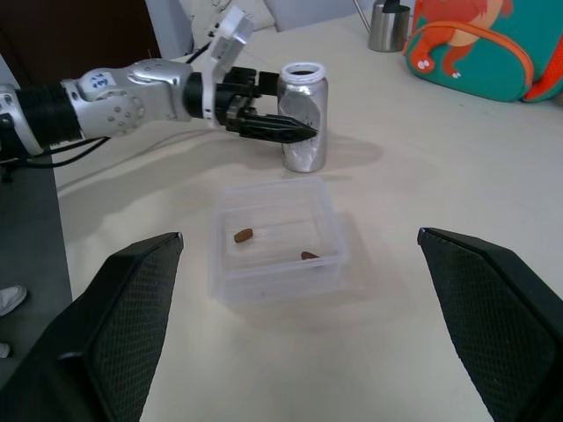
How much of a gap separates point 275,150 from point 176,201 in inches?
5.50

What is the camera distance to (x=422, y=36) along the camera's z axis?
1.762ft

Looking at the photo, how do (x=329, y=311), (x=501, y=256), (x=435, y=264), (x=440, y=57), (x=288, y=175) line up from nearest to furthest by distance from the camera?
(x=501, y=256), (x=435, y=264), (x=329, y=311), (x=288, y=175), (x=440, y=57)

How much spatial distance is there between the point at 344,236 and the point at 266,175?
12.6cm

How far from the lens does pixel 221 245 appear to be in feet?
1.066

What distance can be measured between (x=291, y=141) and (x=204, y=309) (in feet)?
0.614

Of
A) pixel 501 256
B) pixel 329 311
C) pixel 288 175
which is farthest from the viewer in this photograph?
pixel 288 175

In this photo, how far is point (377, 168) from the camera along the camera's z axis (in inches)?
15.62

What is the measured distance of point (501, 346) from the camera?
0.067m

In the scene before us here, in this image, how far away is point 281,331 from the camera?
25.5cm

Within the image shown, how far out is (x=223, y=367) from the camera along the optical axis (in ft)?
0.782

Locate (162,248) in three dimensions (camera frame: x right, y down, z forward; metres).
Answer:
(-0.029, 0.010, 0.088)

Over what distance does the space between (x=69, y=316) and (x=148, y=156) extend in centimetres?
41.5

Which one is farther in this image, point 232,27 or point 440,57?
point 440,57

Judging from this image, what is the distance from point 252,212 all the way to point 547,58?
0.427 m

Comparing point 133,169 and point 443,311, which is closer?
point 443,311

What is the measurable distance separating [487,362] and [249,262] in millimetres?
244

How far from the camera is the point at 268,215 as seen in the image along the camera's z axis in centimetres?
34.7

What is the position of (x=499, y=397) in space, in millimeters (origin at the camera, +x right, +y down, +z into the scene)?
(44, 37, 67)

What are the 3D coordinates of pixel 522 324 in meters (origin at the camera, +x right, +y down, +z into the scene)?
(0.044, 0.020, 0.062)

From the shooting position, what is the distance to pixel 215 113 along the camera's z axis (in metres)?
0.358

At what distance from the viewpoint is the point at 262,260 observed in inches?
12.03

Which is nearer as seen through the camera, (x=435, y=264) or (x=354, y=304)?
(x=435, y=264)
